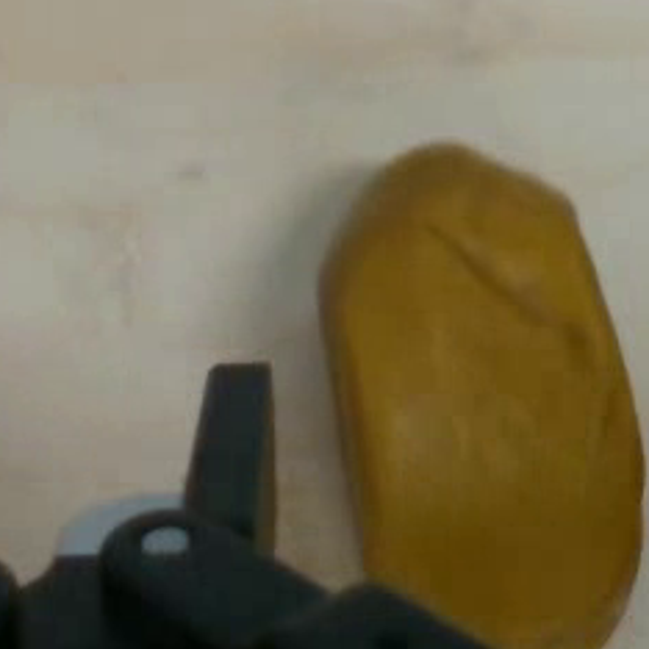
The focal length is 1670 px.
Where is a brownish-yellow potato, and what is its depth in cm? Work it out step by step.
Position in the image: (489, 431)
Edge pixels: (345, 438), (629, 386)
Span in pixels = √((629 - 345)² + (438 - 386)²) = 289 px
Real span ≈ 4.7 cm
Distance from the camera = focal length × real span / span in pixels = 1670 × 4.7 / 289 = 27.2 cm
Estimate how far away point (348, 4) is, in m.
0.337
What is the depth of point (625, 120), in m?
0.337
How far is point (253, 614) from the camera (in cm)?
12.6
